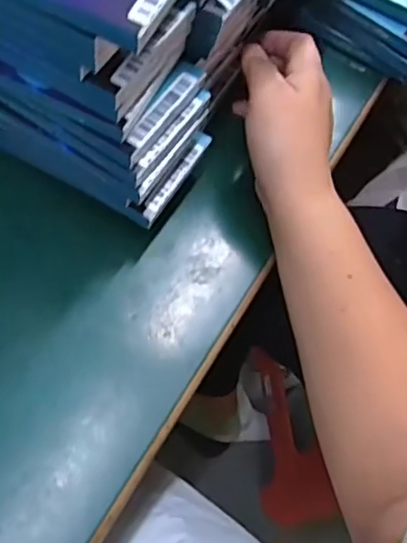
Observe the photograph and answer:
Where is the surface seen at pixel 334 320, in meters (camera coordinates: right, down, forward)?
(0.073, 0.027, 0.371)

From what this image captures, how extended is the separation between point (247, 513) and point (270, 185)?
0.846 metres

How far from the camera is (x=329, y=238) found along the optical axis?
1.222 feet

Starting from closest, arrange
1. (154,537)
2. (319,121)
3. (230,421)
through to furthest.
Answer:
(319,121) → (154,537) → (230,421)

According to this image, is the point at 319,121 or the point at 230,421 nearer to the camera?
the point at 319,121

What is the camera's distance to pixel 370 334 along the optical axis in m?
0.363

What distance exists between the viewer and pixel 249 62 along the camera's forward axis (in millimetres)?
403

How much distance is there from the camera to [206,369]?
379mm

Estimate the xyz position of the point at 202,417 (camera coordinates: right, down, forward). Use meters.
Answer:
(-0.008, 0.235, 1.010)

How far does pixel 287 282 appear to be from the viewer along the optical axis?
0.395 metres

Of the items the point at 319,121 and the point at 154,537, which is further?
the point at 154,537

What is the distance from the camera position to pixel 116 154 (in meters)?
0.330

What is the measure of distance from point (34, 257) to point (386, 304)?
216mm

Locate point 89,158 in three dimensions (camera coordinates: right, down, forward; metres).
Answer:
(-0.068, -0.067, 0.346)

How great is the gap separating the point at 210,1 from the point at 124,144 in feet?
0.302

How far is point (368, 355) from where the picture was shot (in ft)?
1.196

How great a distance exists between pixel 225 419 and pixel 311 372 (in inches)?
26.04

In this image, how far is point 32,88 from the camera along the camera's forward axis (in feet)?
1.054

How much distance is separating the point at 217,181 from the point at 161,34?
0.151m

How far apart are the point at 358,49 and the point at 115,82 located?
10.75 inches

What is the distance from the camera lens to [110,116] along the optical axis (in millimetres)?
309

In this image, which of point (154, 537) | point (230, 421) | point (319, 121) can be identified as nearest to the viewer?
point (319, 121)
